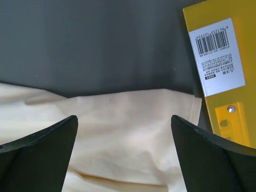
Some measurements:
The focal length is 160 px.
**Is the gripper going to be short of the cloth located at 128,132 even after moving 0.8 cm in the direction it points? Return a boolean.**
true

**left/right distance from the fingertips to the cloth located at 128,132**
Looks like 0.4 cm right.

